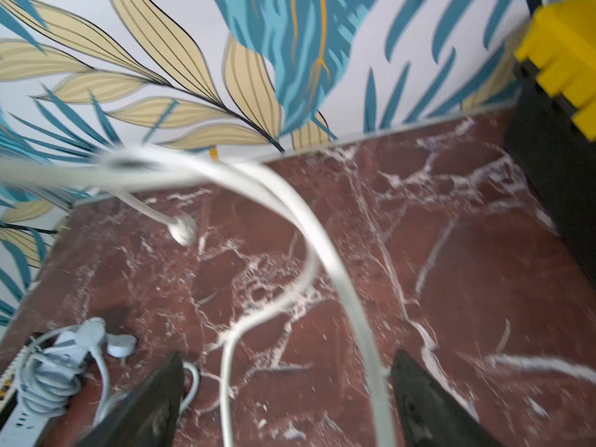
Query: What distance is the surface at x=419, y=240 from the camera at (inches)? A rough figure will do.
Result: 13 inches
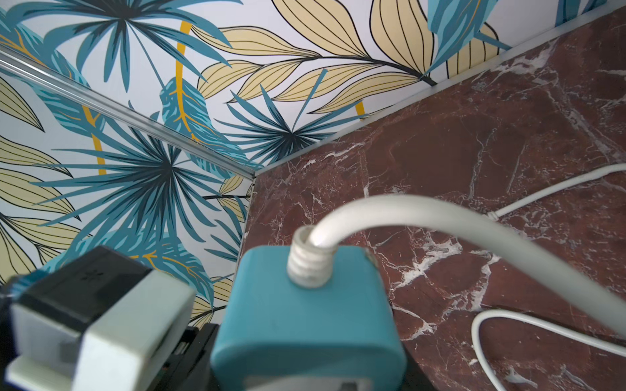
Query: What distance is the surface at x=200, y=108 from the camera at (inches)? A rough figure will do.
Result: 23 inches
